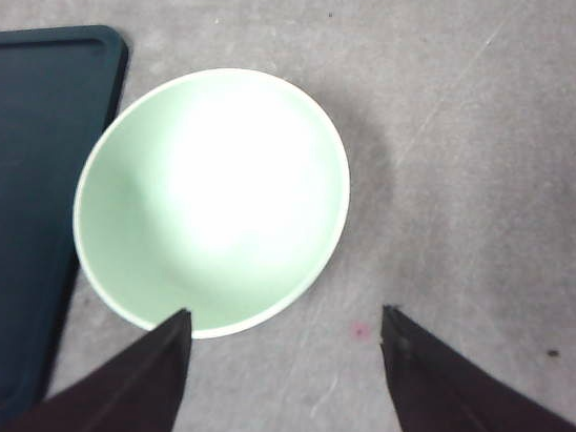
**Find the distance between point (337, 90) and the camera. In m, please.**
0.294 m.

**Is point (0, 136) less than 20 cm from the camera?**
No.

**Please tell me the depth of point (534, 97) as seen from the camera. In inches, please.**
10.6 in.

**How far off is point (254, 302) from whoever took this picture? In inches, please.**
9.0 in.

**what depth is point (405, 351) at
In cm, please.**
10.3 cm.

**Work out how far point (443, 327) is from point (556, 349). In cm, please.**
5.1 cm.

